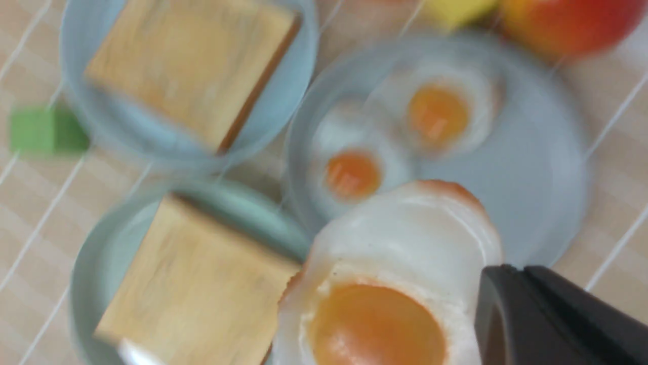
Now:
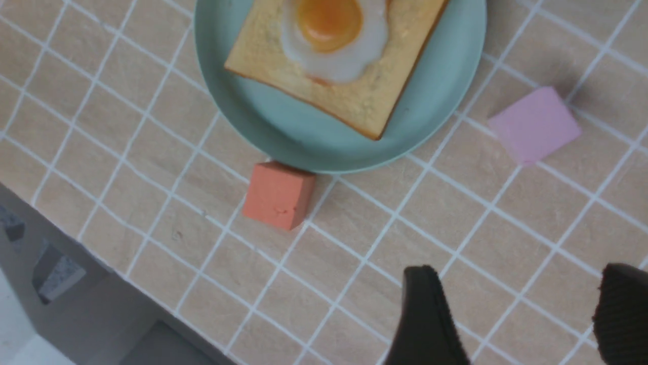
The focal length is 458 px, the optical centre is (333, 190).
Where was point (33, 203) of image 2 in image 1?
out of view
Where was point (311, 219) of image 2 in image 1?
out of view
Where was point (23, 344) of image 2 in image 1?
out of view
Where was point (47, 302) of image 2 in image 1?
out of view
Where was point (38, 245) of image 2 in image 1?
out of view
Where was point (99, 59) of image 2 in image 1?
out of view
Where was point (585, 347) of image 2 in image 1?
out of view
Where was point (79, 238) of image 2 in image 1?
out of view
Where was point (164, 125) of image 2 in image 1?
out of view
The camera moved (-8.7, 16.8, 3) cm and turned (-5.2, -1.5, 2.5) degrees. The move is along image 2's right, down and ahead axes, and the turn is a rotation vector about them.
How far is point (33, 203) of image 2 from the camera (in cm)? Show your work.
Same point in image 1: out of view, so can't triangulate
Depth ≈ 36.4 cm
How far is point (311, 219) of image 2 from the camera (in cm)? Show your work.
Same point in image 1: out of view, so can't triangulate
Depth ≈ 32.5 cm
